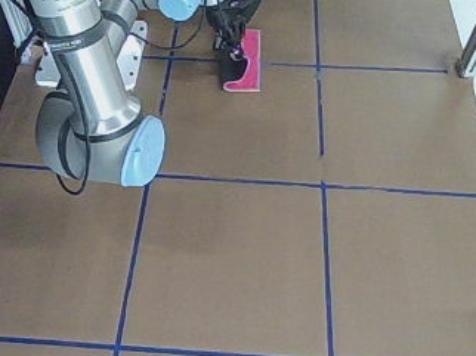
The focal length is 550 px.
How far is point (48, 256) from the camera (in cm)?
113.4
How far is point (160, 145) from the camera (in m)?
0.919
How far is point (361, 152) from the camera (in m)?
1.299
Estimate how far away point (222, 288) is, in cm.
109.3
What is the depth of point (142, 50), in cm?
147.0
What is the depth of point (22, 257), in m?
1.133
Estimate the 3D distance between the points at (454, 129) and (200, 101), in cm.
63.4
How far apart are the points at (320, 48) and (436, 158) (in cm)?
45.5
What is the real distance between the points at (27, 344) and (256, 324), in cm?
43.5
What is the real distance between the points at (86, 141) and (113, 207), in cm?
37.8
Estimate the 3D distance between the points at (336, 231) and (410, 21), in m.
0.769
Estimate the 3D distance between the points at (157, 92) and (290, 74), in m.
0.355
